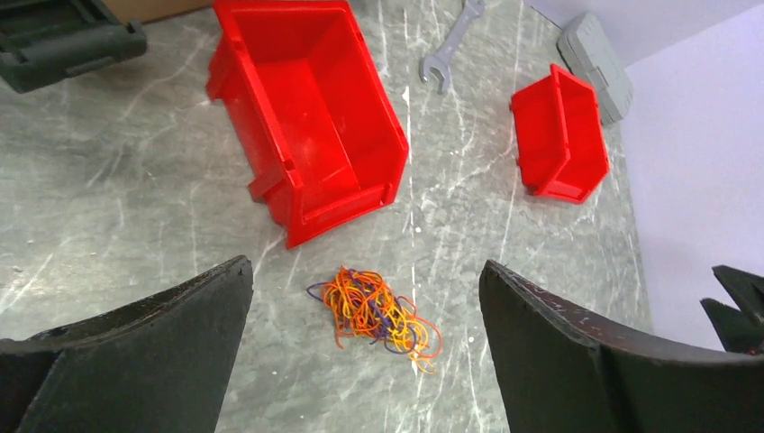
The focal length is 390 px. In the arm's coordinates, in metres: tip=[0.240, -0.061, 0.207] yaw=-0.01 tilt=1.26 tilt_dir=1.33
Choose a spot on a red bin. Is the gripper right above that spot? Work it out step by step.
Red bin: pixel (295, 83)
Spot straight below the gripper: (225, 300)
Error right in the image ~ 0.036 m
Error up in the image ~ 0.208 m
Image right, in the arm's axes = (cos(yaw), sin(yaw)) = (cos(-0.01), sin(-0.01)) = (1.000, -0.010)
Image up, in the arm's axes = (-sin(yaw), cos(yaw)) = (0.010, 1.000)
Move = error right * image right + error up * image up = 0.036 * (1.000, -0.010) + 0.208 * (0.010, 1.000) = (0.038, 0.208) m
Goal = tip + move = (0.240, -0.061) + (0.038, 0.208) = (0.278, 0.147) m
Distance to move = sqrt(0.038**2 + 0.208**2) = 0.211 m
Lined up (within 0.02 m)? 0.211 >= 0.02, so no
